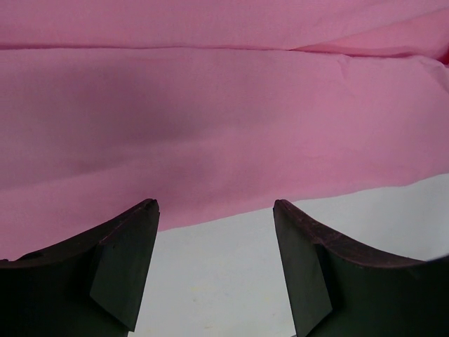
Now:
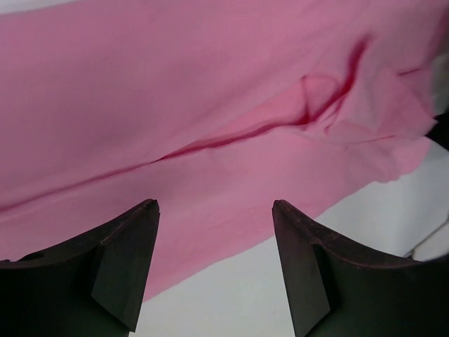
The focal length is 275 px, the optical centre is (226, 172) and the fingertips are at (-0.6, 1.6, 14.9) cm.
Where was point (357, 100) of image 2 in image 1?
out of view
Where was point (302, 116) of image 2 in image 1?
[446, 54]
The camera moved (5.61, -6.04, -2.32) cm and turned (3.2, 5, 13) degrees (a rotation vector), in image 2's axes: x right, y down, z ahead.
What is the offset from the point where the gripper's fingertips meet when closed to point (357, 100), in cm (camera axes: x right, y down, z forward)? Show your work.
In image 1: out of view, so can't triangulate
Depth ≈ 25.2 cm
Right of the camera = (x - centre x) · depth / focal length = (357 - 226) · 25.2 / 275 = 12.0 cm
Down from the camera = (y - centre y) · depth / focal length = (100 - 172) · 25.2 / 275 = -6.6 cm
Offset = (right, down, depth) - fingertips = (12.0, -6.6, 25.2) - (-0.6, 1.6, 14.9) = (12.6, -8.2, 10.3) cm
Would closing now pinch that exact spot? no
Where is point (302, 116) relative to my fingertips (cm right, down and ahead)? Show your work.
In image 1: (446, 54)
Lens distortion: small
Corrected for the turn = (446, 54) rotated by (-3.2, -5, -13) degrees = (377, 38)
Disparity in y = 38 - 116 = -78 px
Pixels from centre = 38 - 172 = -134 px
Depth = (focal length · move down - pixels from centre · move ahead) / disparity = (275 · (-6.04) - (-134) · (-2.32)) / (-78) = (-1661 - 310.88) / (-78) = -1971.88 / (-78) = 25.3 cm
Right of the camera = (x - centre x) · depth / focal length = (302 - 226) · 25.3 / 275 = 7.0 cm
Down from the camera = (y - centre y) · depth / focal length = (116 - 172) · 25.3 / 275 = -5.2 cm
Offset = (right, down, depth) - fingertips = (7.0, -5.2, 25.3) - (-0.6, 1.6, 14.9) = (7.6, -6.8, 10.4) cm
Would closing now pinch that exact spot? no
